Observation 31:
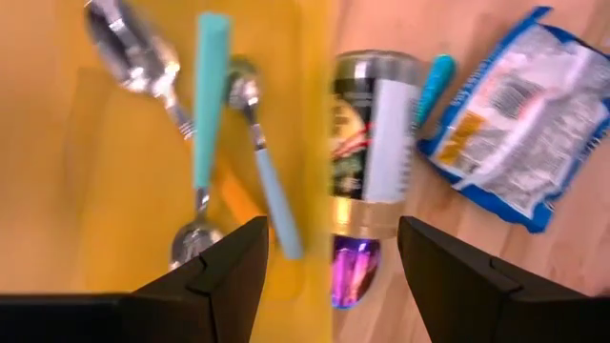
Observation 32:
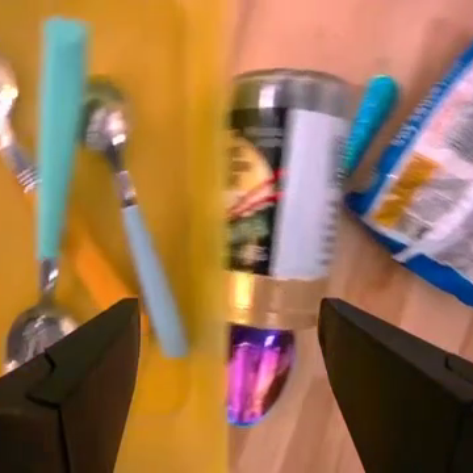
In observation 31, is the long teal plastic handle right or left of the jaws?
Left.
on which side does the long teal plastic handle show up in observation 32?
Left.
